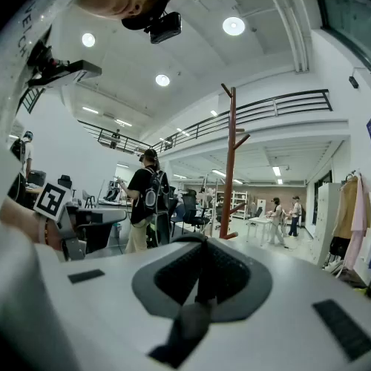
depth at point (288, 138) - 1.61 m.
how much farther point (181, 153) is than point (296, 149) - 1.91 m.
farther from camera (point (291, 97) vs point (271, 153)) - Point (271, 153).
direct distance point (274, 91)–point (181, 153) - 3.62 m.
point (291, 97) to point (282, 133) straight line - 1.22 m.
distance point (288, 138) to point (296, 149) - 1.20 m.
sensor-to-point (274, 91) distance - 1.91 m.
